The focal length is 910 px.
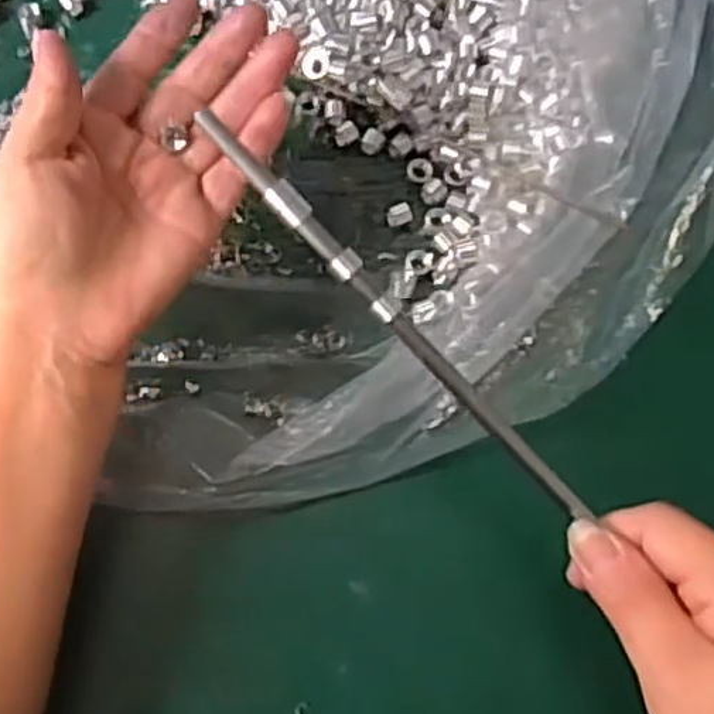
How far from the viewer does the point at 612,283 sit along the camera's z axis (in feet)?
1.44

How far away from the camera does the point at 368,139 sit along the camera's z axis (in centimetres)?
44.6

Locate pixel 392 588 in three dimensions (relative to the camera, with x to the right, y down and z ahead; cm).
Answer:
(1.3, 10.1, 41.6)

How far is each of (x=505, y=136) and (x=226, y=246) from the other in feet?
0.47

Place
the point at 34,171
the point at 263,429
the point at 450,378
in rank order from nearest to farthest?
the point at 34,171, the point at 450,378, the point at 263,429

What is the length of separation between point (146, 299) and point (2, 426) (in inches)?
2.77

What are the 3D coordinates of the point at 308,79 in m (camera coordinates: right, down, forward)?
(-0.025, -0.138, 0.444)

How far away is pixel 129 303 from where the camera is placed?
329mm

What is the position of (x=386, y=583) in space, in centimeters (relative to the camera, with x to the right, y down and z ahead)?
(1.1, 9.9, 41.6)

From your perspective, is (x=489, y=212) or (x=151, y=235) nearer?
(x=151, y=235)

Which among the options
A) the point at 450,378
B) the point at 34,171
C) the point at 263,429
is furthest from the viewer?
the point at 263,429

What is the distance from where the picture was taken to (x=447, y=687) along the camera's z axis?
0.41m

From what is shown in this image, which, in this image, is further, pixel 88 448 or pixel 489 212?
pixel 489 212

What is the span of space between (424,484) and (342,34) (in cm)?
22.0

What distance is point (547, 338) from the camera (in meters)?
0.44

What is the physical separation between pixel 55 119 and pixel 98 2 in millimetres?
160

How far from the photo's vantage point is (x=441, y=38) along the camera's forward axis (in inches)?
17.85

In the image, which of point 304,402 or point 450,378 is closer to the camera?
point 450,378

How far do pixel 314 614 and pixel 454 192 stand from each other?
205 millimetres

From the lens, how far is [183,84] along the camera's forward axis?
35.7 centimetres

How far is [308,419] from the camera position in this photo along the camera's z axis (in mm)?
412

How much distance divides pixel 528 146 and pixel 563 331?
0.09 metres

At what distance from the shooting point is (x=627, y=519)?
1.199 feet
